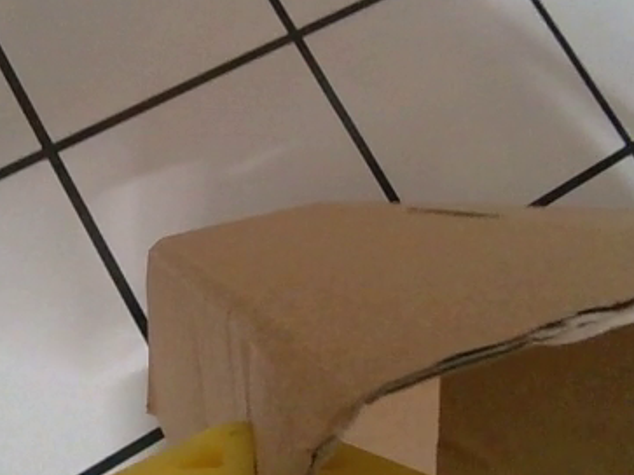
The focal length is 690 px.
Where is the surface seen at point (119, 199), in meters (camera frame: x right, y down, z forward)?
(-0.067, -0.013, 0.230)

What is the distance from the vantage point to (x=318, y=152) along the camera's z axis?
251 mm

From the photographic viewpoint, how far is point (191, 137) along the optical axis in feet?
0.788

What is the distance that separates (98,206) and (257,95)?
0.230ft

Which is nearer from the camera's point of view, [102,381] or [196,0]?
[102,381]

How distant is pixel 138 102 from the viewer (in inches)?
9.35

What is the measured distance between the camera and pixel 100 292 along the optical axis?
0.223m

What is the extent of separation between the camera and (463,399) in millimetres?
232

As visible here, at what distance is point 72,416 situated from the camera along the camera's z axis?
0.701 ft

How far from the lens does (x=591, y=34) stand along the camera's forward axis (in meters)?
0.292

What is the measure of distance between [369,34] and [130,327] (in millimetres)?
142

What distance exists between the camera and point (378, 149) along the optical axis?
0.846ft

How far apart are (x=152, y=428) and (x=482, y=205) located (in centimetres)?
14.3

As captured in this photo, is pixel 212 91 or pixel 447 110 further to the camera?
pixel 447 110

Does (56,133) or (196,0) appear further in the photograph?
(196,0)

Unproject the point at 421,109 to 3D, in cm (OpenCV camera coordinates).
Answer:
(3.9, -4.9, 26.5)

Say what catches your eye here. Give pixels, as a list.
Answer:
- cardboard (439, 292)

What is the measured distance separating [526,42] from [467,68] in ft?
0.098
